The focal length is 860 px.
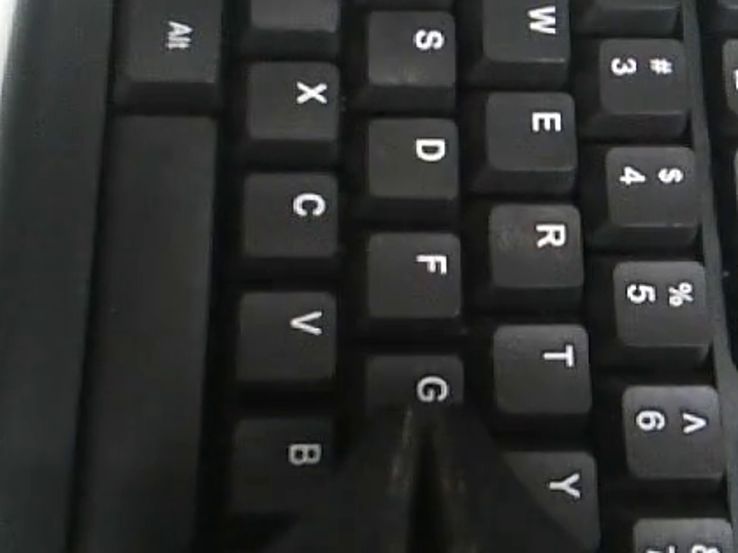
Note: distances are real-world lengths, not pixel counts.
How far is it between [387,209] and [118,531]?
0.061 metres

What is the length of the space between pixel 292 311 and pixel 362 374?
0.56 inches

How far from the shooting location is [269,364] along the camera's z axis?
0.129m

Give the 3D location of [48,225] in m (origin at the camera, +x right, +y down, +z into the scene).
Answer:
(-0.050, -0.008, 0.139)

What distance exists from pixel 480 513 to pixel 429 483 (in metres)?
0.015

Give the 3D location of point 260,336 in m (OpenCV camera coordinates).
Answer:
(-0.016, 0.009, 0.130)

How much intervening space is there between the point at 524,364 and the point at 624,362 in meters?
0.016

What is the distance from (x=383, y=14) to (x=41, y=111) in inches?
2.28

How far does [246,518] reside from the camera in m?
0.124

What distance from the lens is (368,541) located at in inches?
3.17

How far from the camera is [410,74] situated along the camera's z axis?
0.141 meters

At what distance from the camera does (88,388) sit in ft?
0.432

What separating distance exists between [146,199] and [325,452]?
0.158 ft

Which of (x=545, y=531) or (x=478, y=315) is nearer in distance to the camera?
(x=545, y=531)

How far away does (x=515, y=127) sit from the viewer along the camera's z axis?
138 millimetres

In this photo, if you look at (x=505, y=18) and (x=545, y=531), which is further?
(x=505, y=18)

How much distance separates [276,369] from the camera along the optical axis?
0.423 ft

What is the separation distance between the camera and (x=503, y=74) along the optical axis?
0.466ft

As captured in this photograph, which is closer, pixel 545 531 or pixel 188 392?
pixel 545 531

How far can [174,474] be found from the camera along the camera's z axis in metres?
0.126

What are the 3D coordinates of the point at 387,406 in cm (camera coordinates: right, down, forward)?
(0.3, 1.9, 12.8)
